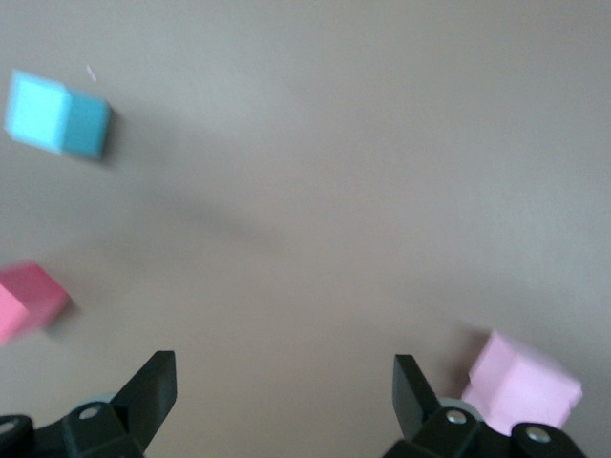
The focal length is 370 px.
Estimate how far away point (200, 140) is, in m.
0.408
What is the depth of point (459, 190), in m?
0.380
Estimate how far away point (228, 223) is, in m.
0.417
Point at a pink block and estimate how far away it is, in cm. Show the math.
Pixel: (32, 298)
Edges: (10, 266), (37, 327)
Apparent span = sqrt((37 - 10)^2 + (327 - 266)^2) = 67 px
Physical span: about 7.9 cm
Distance = focal length * physical span / apparent span = 370 * 7.9 / 67 = 43.6 cm
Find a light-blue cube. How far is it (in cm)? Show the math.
Pixel: (53, 118)
Edges: (46, 149), (65, 86)
Apparent span = sqrt((65 - 46)^2 + (149 - 86)^2) = 66 px
Physical span: about 6.6 cm
Distance = focal length * physical span / apparent span = 370 * 6.6 / 66 = 37.0 cm
